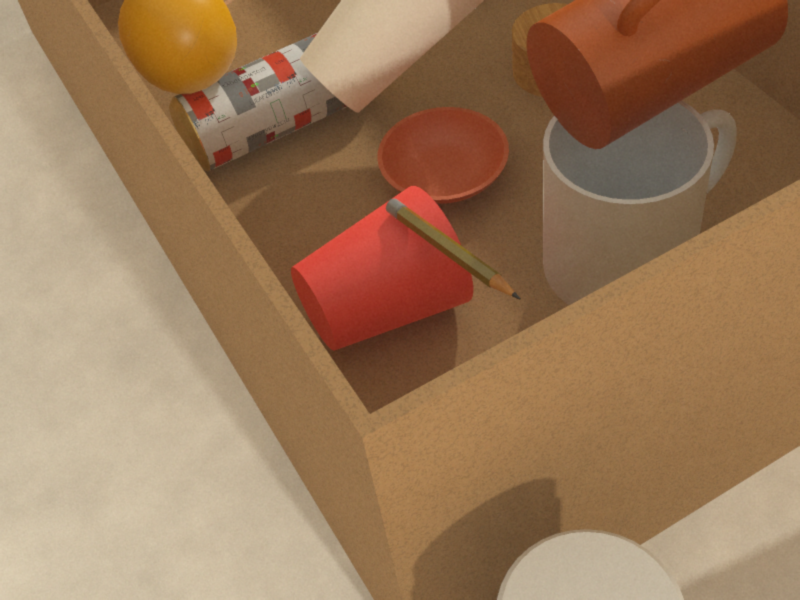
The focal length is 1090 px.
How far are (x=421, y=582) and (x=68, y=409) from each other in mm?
282

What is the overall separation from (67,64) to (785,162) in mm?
457

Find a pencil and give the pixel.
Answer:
(449,247)

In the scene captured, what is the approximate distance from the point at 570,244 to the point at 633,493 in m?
0.156

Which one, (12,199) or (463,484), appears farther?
(12,199)

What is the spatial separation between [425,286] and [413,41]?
6.58 inches

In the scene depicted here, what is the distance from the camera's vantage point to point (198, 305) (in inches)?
25.71

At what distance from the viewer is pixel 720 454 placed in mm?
513

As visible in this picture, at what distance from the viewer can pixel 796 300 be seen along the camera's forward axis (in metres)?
0.439

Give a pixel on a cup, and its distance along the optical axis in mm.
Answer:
[380, 275], 582 mm

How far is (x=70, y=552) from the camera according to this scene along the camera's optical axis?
1.871ft

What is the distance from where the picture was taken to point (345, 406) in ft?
1.135

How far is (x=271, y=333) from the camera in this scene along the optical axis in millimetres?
415

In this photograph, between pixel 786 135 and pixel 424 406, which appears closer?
pixel 424 406

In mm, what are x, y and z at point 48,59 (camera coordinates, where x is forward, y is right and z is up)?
(831, -268, 183)

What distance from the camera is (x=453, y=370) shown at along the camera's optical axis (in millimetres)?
350

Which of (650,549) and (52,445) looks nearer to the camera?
(650,549)

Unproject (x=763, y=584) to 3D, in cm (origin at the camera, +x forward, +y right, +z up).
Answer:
(52.2, 17.4, -13.6)

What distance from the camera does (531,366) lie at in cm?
36.3
